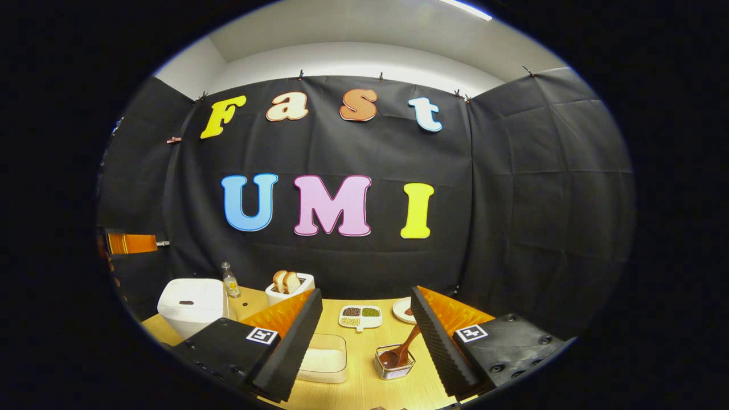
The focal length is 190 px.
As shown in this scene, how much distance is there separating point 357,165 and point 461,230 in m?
0.696

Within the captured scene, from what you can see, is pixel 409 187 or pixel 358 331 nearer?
pixel 358 331

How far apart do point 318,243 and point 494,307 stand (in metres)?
0.976

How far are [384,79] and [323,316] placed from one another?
1504 mm

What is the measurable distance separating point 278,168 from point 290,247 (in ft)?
1.396

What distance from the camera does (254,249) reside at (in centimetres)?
74.8

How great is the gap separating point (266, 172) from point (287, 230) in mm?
327

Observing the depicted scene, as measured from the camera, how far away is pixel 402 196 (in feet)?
2.874

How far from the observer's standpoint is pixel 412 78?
98.5 cm

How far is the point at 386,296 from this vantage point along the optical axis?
843 millimetres

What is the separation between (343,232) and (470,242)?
28.72 inches

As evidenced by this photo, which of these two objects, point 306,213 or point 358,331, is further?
point 306,213

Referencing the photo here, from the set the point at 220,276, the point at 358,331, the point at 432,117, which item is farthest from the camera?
the point at 432,117

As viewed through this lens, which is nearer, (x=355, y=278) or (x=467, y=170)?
(x=355, y=278)

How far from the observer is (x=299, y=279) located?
611 mm

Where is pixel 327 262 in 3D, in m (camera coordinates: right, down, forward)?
(-0.179, 0.276, 0.805)

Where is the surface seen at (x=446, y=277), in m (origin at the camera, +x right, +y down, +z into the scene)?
(0.461, 0.436, 0.908)

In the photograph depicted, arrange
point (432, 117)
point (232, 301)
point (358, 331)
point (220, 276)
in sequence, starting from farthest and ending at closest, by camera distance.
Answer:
point (432, 117) → point (220, 276) → point (232, 301) → point (358, 331)

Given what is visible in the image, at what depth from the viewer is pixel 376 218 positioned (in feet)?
2.788

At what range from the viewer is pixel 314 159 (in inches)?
31.74

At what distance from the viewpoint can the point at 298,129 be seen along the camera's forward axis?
78.9 centimetres

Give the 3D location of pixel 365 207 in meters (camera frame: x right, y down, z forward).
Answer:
(0.001, -0.013, 0.844)

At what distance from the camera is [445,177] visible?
0.925 metres
